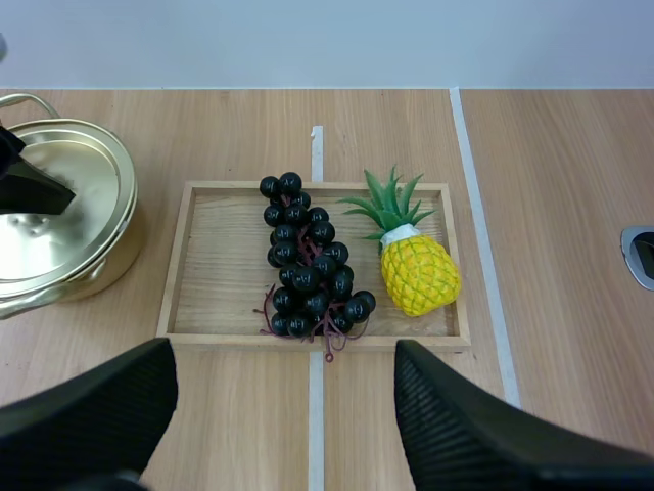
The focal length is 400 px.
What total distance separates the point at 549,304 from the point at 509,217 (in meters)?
0.09

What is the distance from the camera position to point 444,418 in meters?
0.08

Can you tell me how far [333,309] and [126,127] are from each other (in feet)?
1.07

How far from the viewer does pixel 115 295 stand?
370 millimetres

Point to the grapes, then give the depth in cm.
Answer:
(309, 270), 30.9 cm

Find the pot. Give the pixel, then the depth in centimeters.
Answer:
[72,268], 30.0 centimeters

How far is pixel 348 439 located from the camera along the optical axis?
31.9cm

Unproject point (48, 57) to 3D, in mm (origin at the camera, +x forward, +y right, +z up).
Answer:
(432, -310, 211)

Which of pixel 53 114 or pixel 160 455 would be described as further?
pixel 53 114

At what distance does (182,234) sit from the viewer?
372 mm

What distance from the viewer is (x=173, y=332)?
0.34 meters

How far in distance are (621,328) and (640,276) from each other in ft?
0.19

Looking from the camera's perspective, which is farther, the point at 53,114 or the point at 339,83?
the point at 339,83

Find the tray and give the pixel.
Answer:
(176, 268)

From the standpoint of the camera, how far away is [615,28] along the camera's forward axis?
0.41 m

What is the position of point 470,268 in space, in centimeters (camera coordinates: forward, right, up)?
(38.0, 13.6, -1.8)

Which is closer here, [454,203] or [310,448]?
[310,448]

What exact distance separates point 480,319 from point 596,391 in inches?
4.32

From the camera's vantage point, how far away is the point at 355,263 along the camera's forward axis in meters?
0.38

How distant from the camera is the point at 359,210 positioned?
367mm
